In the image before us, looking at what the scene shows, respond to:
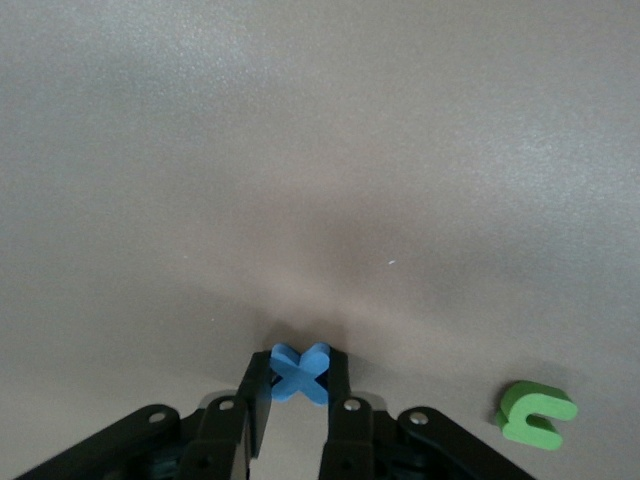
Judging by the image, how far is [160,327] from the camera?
0.16m

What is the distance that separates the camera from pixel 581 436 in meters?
0.16

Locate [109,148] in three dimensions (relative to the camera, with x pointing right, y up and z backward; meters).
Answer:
(-0.077, 0.035, -0.139)

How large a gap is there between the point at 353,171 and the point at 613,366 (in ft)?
0.41

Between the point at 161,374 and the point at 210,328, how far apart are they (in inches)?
1.23

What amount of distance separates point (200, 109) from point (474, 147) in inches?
3.74

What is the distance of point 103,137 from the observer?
0.14m

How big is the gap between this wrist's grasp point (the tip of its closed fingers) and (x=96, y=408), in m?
0.09

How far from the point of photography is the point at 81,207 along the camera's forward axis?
14.5 centimetres

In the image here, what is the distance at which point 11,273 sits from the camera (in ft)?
0.51

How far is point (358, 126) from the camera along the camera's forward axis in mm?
132

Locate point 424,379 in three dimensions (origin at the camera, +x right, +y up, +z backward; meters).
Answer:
(0.040, -0.054, -0.154)

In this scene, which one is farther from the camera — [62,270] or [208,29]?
[62,270]

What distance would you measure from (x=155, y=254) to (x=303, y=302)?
0.196 ft

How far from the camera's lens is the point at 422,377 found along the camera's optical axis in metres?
0.15

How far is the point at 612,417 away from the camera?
6.03 inches

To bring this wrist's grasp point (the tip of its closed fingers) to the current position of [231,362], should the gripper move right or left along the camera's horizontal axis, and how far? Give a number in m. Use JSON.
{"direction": "left", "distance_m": 0.027}

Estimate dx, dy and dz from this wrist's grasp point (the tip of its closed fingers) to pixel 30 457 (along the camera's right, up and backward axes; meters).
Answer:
(-0.123, -0.035, -0.011)

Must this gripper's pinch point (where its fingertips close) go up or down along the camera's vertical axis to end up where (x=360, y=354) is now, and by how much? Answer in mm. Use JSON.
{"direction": "up", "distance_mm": 19}

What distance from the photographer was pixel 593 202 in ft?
0.44

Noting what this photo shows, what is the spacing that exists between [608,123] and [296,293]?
12.2 cm

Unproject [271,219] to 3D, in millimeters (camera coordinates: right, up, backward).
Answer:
(-19, 9, -142)

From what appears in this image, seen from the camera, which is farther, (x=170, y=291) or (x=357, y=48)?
(x=170, y=291)

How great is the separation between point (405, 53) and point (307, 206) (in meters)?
0.06
